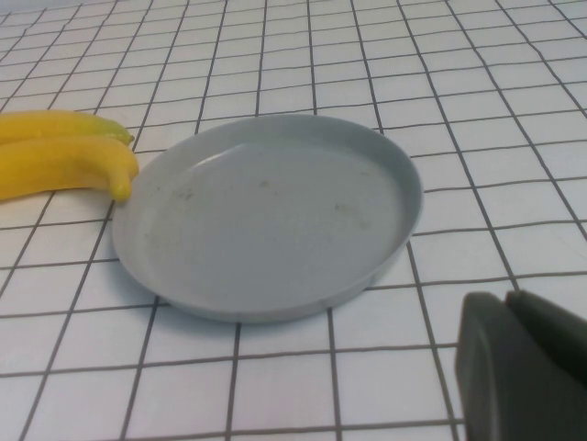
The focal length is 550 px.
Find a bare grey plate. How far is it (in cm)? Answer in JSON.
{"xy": [266, 211], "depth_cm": 36.2}
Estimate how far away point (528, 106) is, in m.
0.424
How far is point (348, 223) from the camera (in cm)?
34.2
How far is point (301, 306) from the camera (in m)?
0.283
